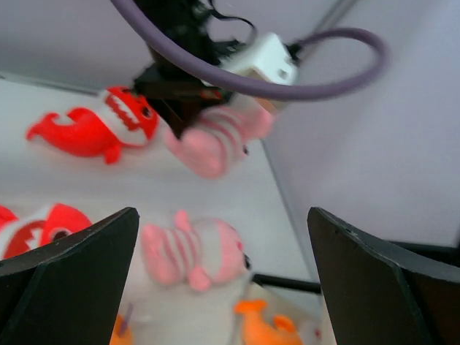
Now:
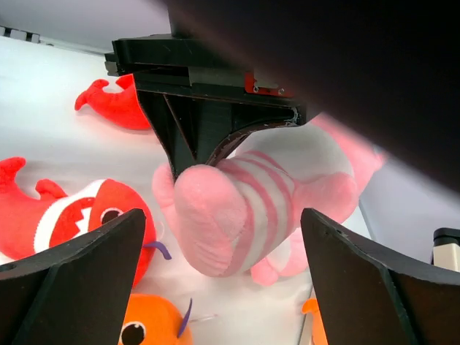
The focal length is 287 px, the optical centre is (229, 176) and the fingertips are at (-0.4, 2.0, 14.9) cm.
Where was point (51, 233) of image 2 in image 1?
[2, 252]
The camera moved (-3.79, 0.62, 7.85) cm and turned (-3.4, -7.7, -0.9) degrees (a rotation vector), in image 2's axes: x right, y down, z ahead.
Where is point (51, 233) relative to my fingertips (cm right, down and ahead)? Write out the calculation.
Match in image 1: (2, 252)
Lens distortion: small
Corrected for the turn = (2, 252) rotated by (3.4, 7.7, 0.9) degrees = (60, 225)
Disparity in x = 60 - 51 = 9 px, too small to triangulate
Depth by eye ≈ 28.2 cm
Right of the camera ≈ -17.8 cm
Down from the camera ≈ 5.7 cm
From the fingertips = (right, down, depth) - fingertips = (-17.8, 5.7, 28.2) - (-0.4, 2.0, 14.9) = (-17.4, 3.7, 13.3) cm
Would the fingertips close on that exact spot? no
